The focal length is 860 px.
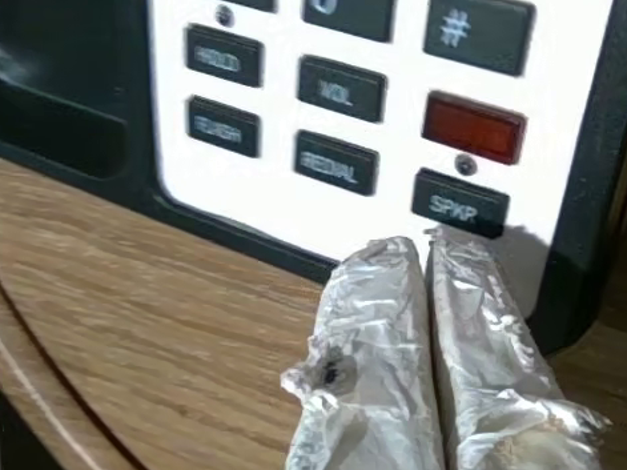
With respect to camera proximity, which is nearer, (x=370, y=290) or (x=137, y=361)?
(x=370, y=290)

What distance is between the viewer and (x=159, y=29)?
0.449 feet

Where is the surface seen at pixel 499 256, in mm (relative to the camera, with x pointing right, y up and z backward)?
(27, -3, -123)

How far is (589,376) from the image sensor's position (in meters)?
0.15

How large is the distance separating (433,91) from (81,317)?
136mm

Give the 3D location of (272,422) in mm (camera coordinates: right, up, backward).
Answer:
(-10, -44, -198)

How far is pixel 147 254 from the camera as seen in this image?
20.1 cm

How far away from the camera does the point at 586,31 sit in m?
0.10

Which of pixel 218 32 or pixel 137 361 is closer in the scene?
pixel 218 32

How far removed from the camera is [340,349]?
100mm

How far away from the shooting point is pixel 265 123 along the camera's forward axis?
13.4 cm

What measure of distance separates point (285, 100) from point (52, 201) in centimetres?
10.1

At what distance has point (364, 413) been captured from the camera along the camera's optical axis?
0.09 meters

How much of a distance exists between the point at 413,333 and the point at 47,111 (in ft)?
0.32

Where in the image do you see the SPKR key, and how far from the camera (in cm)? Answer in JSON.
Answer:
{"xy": [461, 204], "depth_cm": 12.3}

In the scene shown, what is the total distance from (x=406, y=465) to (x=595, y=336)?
0.07 meters

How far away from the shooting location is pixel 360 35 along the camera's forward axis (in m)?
0.12
